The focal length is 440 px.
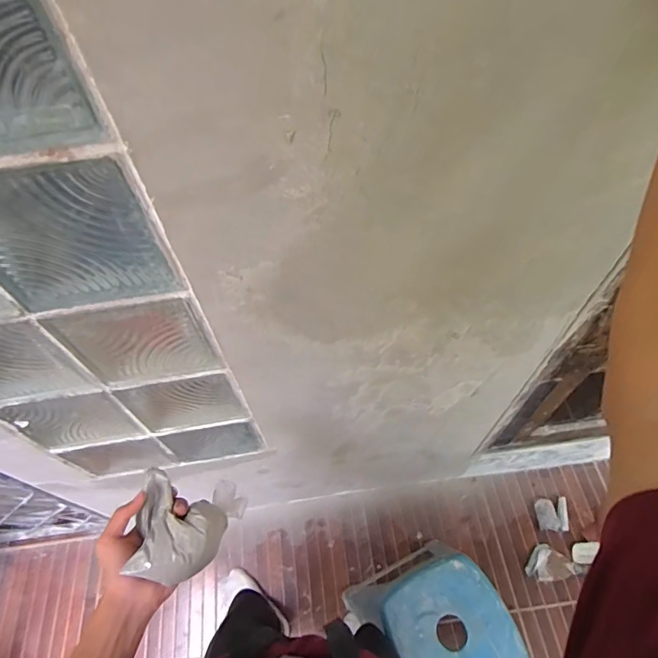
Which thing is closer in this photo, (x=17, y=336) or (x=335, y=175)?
(x=335, y=175)

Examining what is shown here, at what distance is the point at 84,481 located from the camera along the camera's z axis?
939 mm

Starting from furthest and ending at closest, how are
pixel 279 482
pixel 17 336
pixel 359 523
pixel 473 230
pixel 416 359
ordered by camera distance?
pixel 359 523
pixel 279 482
pixel 416 359
pixel 17 336
pixel 473 230

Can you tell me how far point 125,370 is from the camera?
0.655 meters

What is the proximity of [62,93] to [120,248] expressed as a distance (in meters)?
0.164

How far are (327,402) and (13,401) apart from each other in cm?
50.6

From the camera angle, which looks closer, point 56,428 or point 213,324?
point 213,324

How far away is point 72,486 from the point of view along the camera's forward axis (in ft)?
3.079

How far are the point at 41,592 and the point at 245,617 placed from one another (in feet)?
3.200

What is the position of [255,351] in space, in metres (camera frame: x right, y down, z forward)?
(-0.109, 0.033, 0.655)

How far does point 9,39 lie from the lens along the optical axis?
301 mm

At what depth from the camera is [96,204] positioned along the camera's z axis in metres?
0.412

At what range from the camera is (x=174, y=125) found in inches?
14.14

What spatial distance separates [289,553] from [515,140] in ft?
4.243

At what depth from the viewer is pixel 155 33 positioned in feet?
0.993

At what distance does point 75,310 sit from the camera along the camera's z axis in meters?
0.521

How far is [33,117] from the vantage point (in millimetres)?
340

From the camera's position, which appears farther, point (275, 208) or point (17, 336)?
point (17, 336)

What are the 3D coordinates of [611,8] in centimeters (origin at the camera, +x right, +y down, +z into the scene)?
(20.8, -23.6, 32.5)

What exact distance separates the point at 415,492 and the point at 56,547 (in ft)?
3.632

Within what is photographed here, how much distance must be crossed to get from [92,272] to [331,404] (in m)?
0.481

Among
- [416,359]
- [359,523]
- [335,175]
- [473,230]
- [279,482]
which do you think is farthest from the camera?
[359,523]

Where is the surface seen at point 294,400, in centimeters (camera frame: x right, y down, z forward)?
(-6.4, 13.2, 81.7)
